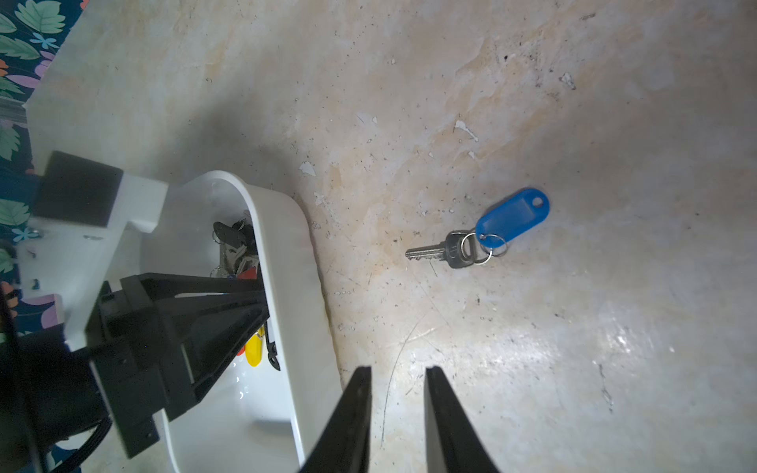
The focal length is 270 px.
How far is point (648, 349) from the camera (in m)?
0.149
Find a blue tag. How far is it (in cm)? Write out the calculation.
Location: (521, 212)
Edges: (502, 203), (521, 233)
Span in pixels = sqrt((521 - 502)^2 + (233 - 203)^2) = 36 px
Actual span ≈ 2.1 cm
Distance from the camera = focal length * actual span / span in pixels = 270 * 2.1 / 36 = 15.8 cm
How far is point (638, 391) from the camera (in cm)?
15.1
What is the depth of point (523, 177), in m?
0.172
